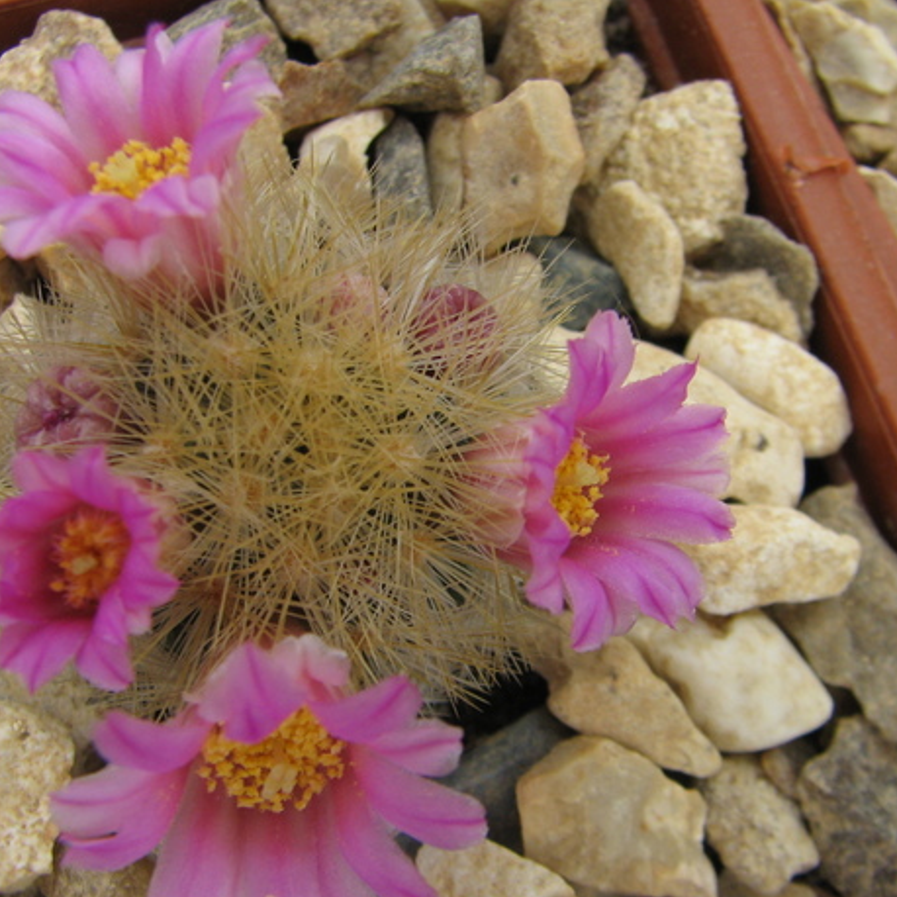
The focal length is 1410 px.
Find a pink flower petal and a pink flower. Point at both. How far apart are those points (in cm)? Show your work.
Pink flower petal: pixel (192, 876), depth: about 6.8 cm
Pink flower: pixel (273, 807), depth: about 7.0 cm
Gap in the image plane: about 0.5 cm
Depth gap = 7.0 - 6.8 = 0.2 cm
Straight-line distance = sqrt(gap in the image plane^2 + depth gap^2) = sqrt(0.5^2 + 0.2^2) = 0.5 cm
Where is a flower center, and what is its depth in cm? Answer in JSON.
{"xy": [275, 764], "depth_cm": 7.0}
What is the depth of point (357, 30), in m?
0.105
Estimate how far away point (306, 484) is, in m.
0.072
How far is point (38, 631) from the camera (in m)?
0.062
